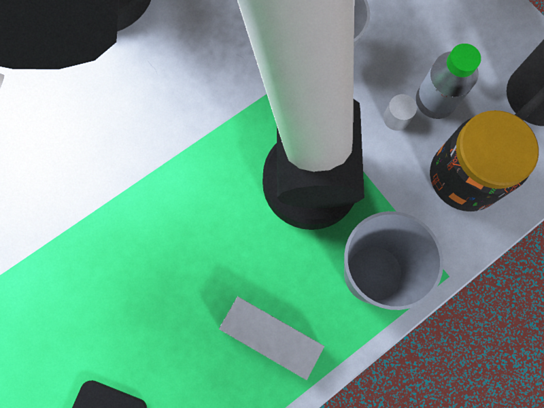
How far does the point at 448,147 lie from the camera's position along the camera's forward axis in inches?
23.11

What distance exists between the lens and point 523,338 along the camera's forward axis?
4.044 feet

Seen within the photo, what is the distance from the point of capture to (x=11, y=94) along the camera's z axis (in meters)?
0.664

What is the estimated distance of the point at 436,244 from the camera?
53.6 centimetres

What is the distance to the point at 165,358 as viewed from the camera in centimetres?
59.7

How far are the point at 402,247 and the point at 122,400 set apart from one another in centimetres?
31.4

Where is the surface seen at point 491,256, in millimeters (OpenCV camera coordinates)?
(234, 55, 632)

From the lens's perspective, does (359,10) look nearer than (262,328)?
No

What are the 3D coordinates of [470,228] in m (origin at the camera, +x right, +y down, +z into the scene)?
(0.213, 0.026, 0.639)

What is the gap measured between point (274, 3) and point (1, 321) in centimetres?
48.2

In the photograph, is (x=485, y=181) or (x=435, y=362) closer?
(x=485, y=181)

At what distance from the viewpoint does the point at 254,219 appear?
635 millimetres

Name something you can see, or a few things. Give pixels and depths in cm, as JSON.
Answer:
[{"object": "block", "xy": [271, 338], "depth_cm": 58.0}, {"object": "cup", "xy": [392, 261], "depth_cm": 62.3}, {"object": "bottle", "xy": [449, 81], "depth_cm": 59.7}, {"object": "jar", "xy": [484, 160], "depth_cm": 55.6}]

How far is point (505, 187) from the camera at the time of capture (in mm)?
560

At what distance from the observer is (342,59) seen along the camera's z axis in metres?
0.336

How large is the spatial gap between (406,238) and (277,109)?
0.237 meters

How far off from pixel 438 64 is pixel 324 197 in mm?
195

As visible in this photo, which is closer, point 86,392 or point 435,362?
point 86,392
